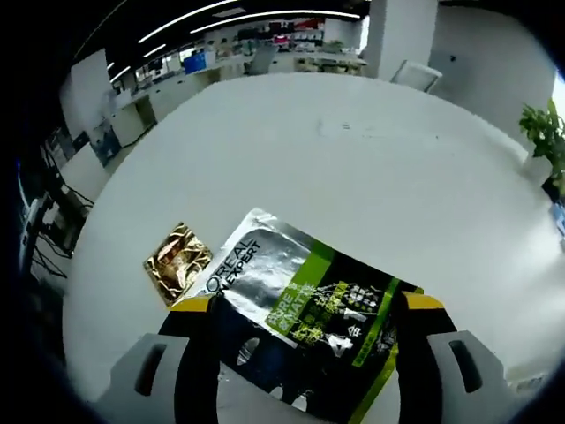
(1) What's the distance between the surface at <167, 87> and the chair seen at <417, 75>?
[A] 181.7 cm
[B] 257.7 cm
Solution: B
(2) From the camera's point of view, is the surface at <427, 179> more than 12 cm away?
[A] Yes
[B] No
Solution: A
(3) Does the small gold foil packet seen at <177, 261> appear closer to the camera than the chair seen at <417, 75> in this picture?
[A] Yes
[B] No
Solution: A
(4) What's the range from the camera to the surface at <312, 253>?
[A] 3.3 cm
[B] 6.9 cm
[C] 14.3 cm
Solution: C
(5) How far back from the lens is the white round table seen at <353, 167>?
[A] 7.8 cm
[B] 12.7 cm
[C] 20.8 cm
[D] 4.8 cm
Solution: C
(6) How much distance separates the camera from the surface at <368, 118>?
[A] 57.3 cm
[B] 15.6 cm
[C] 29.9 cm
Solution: C
